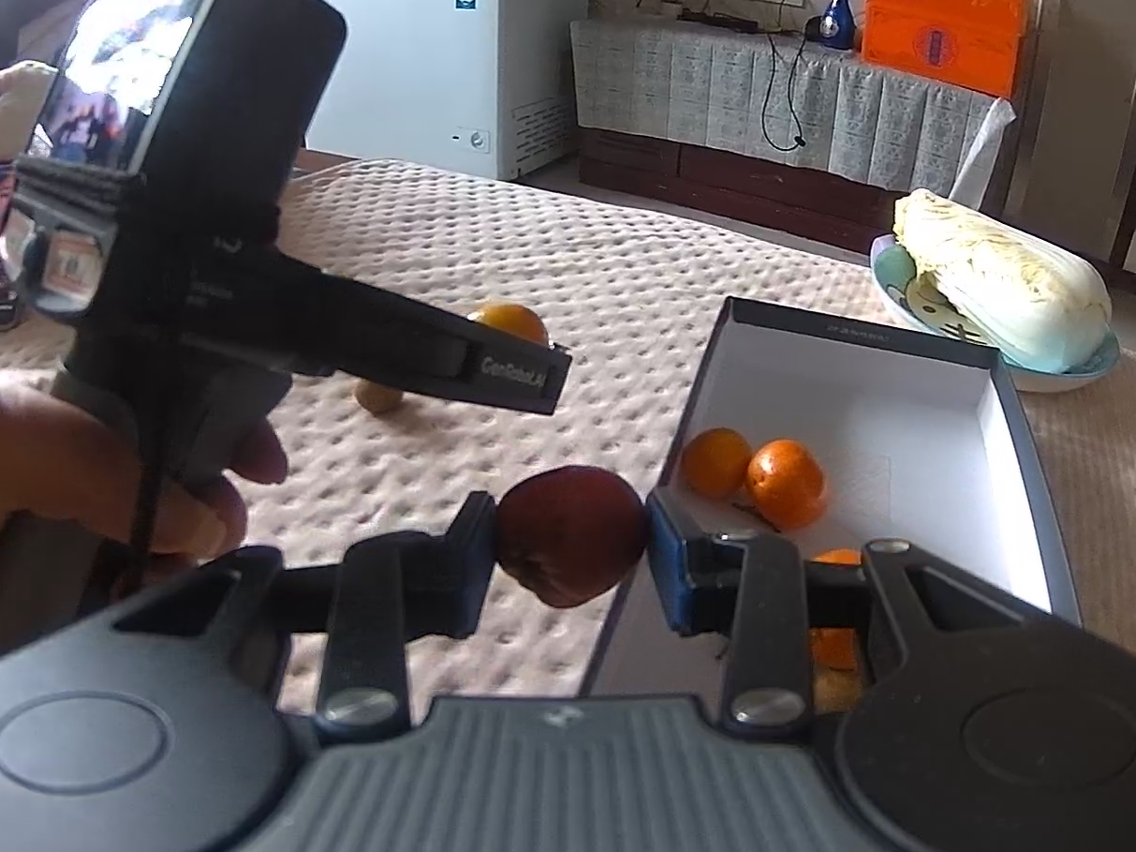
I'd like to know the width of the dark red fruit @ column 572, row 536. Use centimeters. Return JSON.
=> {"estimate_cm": 2.9}
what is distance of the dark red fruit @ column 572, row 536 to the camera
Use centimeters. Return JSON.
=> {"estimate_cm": 12.3}
